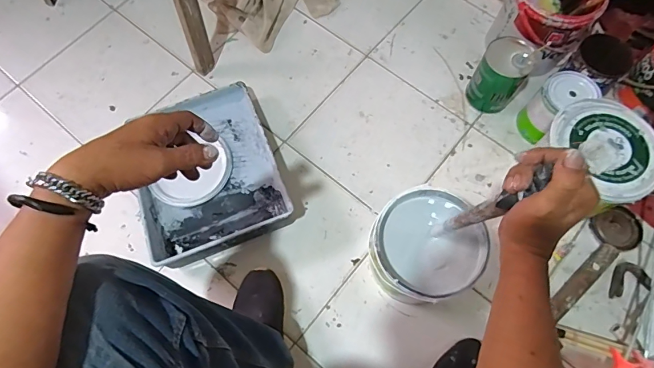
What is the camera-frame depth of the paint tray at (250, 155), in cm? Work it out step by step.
Edge pixels: (172, 105), (227, 249)
Real size across the line of sight ≈ 32.9 cm
Apparent size = √((227 - 172)² + (249 - 105)²) = 154 px
Focal length ≈ 400 px
Depth = focal length · real size / apparent size = 400 · 32.9 / 154 = 85.5 cm
